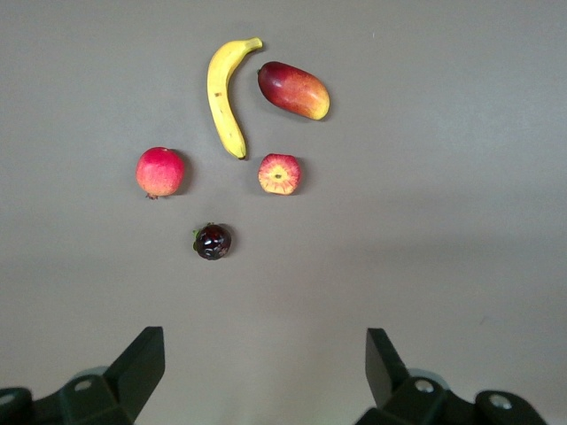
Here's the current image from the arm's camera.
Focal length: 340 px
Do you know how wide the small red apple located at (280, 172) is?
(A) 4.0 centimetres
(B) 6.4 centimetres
B
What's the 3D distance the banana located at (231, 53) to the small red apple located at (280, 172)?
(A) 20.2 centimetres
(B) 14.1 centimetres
A
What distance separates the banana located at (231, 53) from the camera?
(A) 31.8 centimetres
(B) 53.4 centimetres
B
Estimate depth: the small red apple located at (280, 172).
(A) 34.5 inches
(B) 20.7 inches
B
